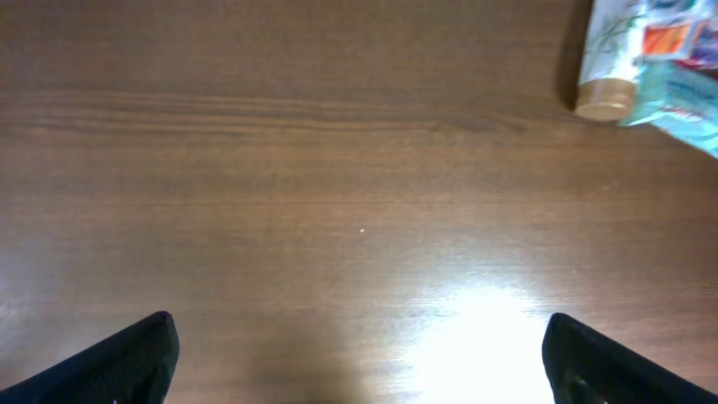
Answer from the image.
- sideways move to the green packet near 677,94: right 31.9 centimeters
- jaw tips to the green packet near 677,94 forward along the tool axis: 30.2 centimeters
